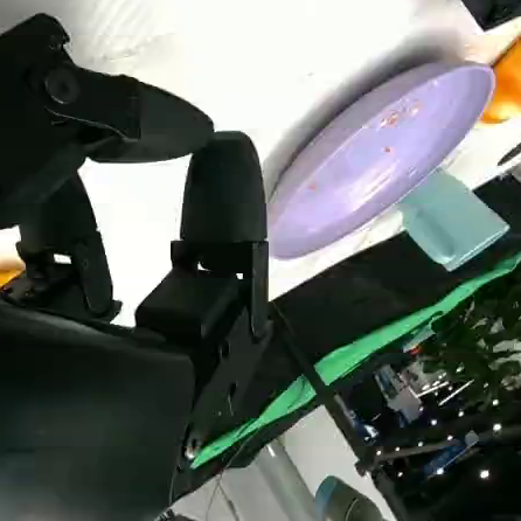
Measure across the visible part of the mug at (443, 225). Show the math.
Physical size ~ 8.2 cm
Endpoints: (420, 247), (475, 196)
Size in the image = sqrt((475 - 420)**2 + (247 - 196)**2) = 75 px
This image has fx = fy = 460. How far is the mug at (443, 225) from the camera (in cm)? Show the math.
Distance from the camera = focal length * physical size / size in the image = 460 * 8.2 / 75 = 50.3 cm
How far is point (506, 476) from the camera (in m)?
4.217
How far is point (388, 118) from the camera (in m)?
0.318
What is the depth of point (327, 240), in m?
0.419
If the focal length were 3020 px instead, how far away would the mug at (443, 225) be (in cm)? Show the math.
Distance from the camera = focal length * physical size / size in the image = 3020 * 8.2 / 75 = 330.2 cm
